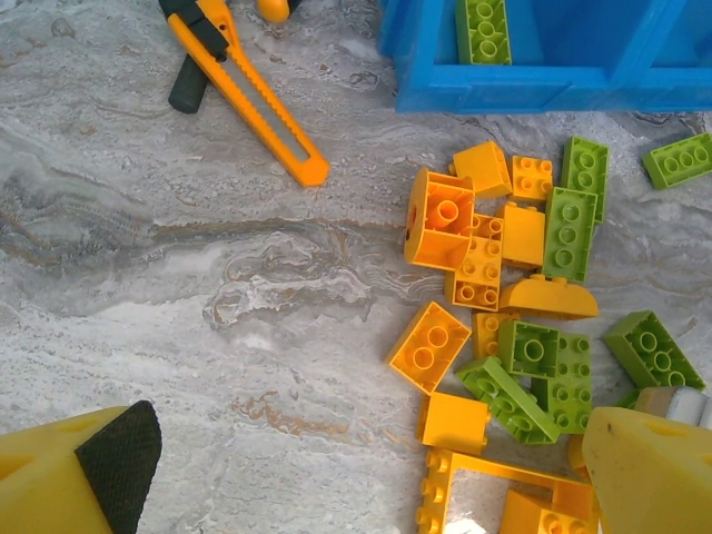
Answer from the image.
1. Using the camera on the wrist, should the hand be nudged up or down to point right at the orange utility knife?
up
2. How far forward of the tool tip is the orange utility knife, along the tool axis? (Unit: centimetres) No need to be exact. Number only.
24
3. If the end effector travels 20 centimetres straight along where it's pointed, does it stop short of the green brick at x=515, y=408?
No.
